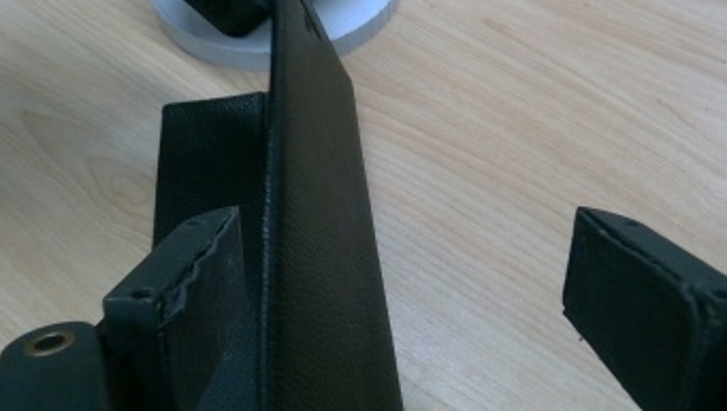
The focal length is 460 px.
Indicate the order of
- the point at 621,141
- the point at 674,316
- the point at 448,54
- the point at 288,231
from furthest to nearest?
the point at 448,54 → the point at 621,141 → the point at 288,231 → the point at 674,316

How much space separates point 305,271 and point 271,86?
63 mm

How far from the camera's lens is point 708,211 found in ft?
0.766

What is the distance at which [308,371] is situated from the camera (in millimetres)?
98

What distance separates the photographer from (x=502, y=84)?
274mm

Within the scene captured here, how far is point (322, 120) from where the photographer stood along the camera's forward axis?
0.188 metres

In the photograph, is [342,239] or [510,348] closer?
[342,239]

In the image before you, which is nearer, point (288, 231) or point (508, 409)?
point (288, 231)

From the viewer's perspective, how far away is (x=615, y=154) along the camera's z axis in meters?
0.250

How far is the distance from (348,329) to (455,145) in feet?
0.444

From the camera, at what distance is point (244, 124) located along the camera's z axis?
0.239 m

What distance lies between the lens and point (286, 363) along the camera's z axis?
0.090 m

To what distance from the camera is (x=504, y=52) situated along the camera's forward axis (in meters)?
0.286

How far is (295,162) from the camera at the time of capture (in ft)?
0.480

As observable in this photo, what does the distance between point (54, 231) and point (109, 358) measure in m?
0.199

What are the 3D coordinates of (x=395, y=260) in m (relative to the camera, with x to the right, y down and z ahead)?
(0.015, 0.026, 0.219)

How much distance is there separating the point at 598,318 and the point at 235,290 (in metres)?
0.070

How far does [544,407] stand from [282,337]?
0.144 metres

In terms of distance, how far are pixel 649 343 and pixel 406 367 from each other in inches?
5.26

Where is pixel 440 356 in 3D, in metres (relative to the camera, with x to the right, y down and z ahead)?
(0.033, 0.065, 0.198)

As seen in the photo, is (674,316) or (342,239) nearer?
(674,316)

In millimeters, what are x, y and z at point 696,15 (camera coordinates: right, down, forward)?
(221, -126, 304)

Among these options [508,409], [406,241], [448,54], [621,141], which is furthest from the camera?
[448,54]
